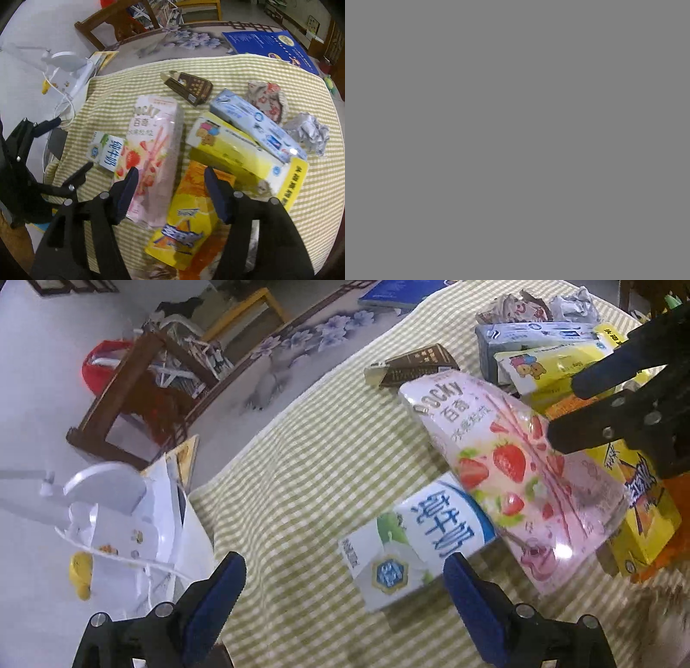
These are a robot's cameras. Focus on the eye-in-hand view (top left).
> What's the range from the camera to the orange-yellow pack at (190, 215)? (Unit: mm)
Maybe 120mm.
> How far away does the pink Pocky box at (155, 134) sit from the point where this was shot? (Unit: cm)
I'd say 14.7cm.
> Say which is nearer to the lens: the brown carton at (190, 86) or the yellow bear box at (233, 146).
That's the yellow bear box.
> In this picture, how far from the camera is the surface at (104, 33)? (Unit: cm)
I'd say 49.4cm.
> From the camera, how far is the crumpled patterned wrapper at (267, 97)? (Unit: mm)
Estimated at 124mm.
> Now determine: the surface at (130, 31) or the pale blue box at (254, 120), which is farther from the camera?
I'd go with the surface at (130, 31).
